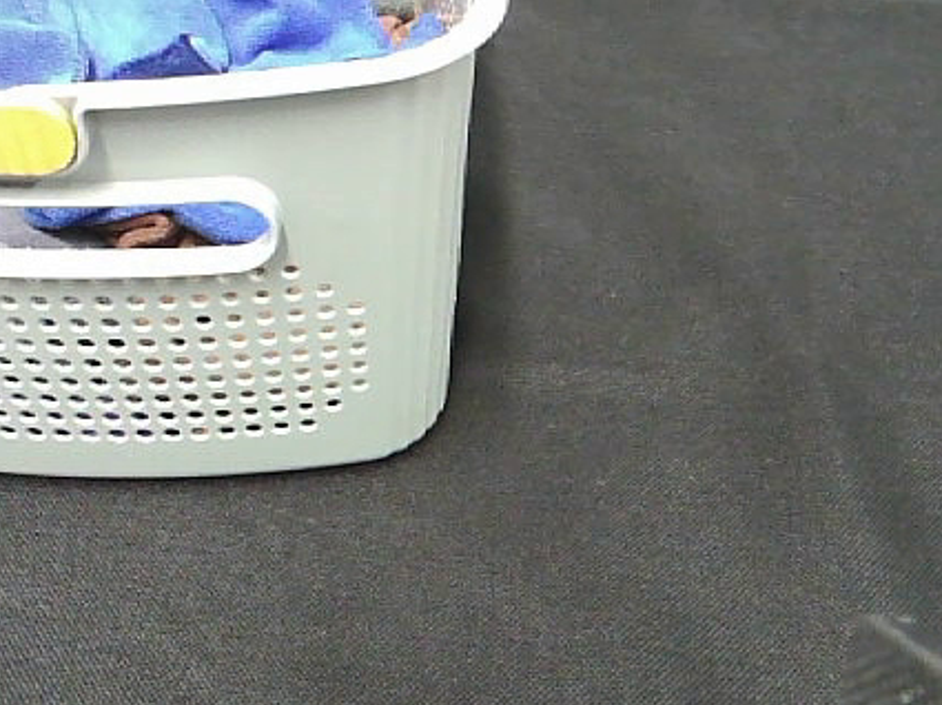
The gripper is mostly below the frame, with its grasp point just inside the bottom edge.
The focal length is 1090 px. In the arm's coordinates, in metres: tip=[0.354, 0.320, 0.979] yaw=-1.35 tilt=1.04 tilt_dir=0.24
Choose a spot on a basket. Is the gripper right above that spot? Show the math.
Basket: at (151, 349)
Spot straight below the gripper: below the image
Gap right in the image ~ -0.088 m
Gap up in the image ~ 0.198 m
Image right, in the arm's axes = (cos(yaw), sin(yaw)) = (cos(-1.35), sin(-1.35)) = (0.219, -0.976)
Image up, in the arm's axes = (-sin(yaw), cos(yaw)) = (0.976, 0.219)
Move = gap right * image right + gap up * image up = -0.088 * (0.219, -0.976) + 0.198 * (0.976, 0.219) = (0.174, 0.129) m
Target = tip + move = (0.354, 0.320) + (0.174, 0.129) = (0.528, 0.449) m
Distance to move = sqrt(0.174**2 + 0.129**2) = 0.217 m
Lined up (within 0.02 m)? 0.217 >= 0.02, so no
